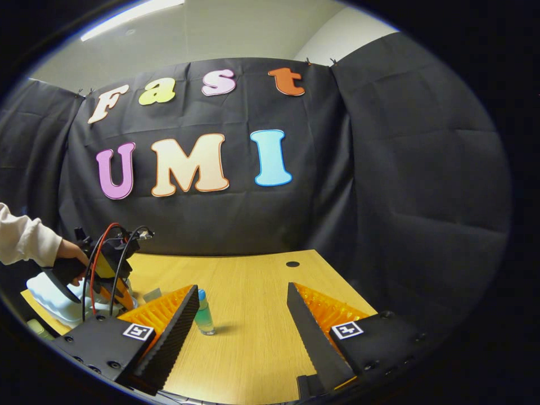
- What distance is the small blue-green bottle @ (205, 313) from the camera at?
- approximately 0.259 metres
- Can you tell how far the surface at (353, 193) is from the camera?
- approximately 0.869 metres
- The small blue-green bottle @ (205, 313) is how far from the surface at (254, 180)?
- approximately 0.649 metres
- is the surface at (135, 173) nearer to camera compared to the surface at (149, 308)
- no
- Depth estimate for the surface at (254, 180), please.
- approximately 0.807 metres
